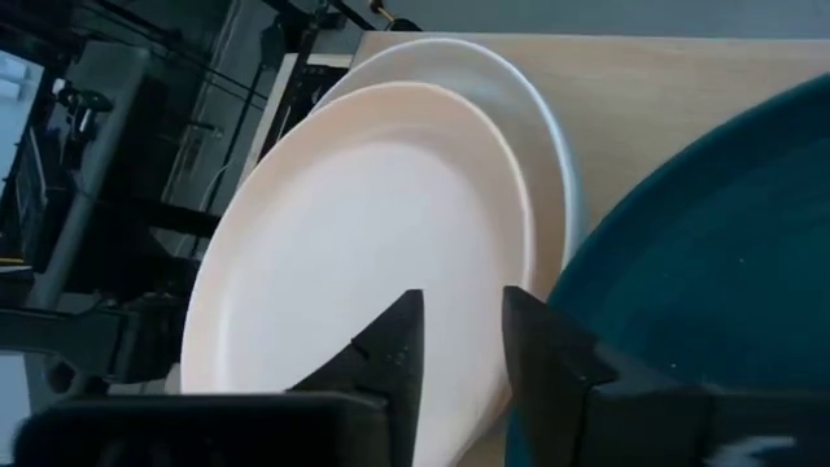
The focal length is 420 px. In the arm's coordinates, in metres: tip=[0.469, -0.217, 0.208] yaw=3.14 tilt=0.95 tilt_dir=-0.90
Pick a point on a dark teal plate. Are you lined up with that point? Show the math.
Dark teal plate: at (702, 247)
Spot straight below the gripper: (557, 326)
Offset right in the image ≈ 0.050 m
Offset up in the image ≈ 0.016 m
Image right, in the arm's axes = (cos(yaw), sin(yaw)) = (cos(3.14), sin(3.14)) = (-1.000, 0.002)
Image up, in the arm's axes = (-sin(yaw), cos(yaw)) = (-0.002, -1.000)
Move = offset right × image right + offset up × image up = 0.050 × (-1.000, 0.002) + 0.016 × (-0.002, -1.000) = (-0.050, -0.016) m
Goal = tip + move = (0.469, -0.217) + (-0.050, -0.016) = (0.419, -0.233) m
Distance to move = √((-0.050)² + (-0.016)²) = 0.052 m
Lined up (within 0.02 m)? 0.052 ≥ 0.02, so no
